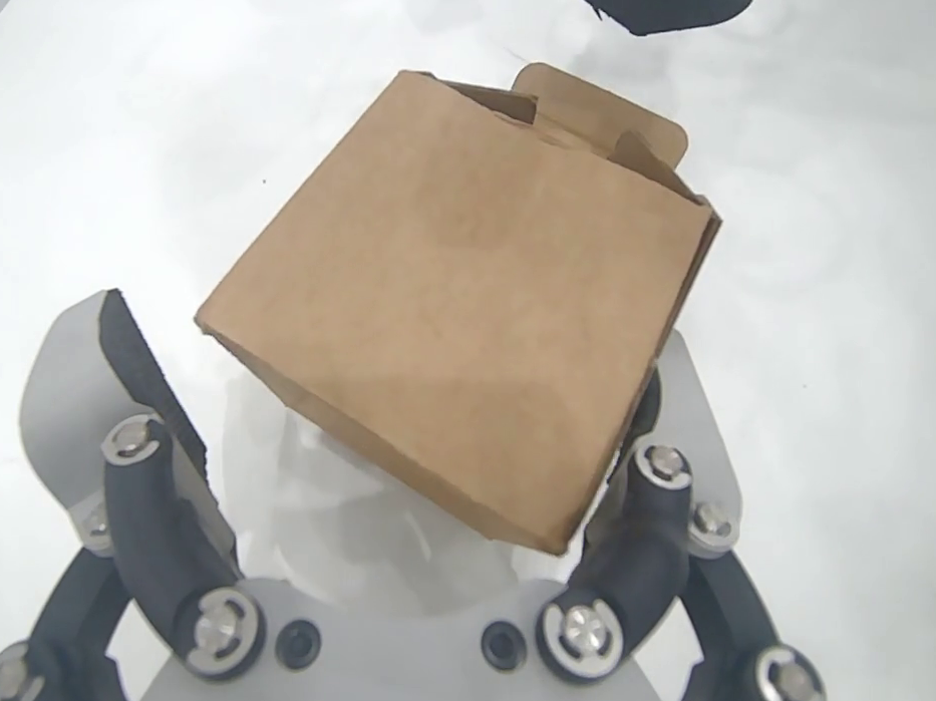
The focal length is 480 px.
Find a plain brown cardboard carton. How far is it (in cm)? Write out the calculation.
Location: (470, 293)
Endpoints: (321, 163), (649, 375)
Span in pixels = √((649 - 321)² + (375 - 163)²) = 391 px
Physical span ≈ 8.2 cm
Depth = focal length × physical span / span in pixels = 480 × 8.2 / 391 = 10.1 cm
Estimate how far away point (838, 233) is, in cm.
19.3
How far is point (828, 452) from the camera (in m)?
0.16
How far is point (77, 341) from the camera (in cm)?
8.7
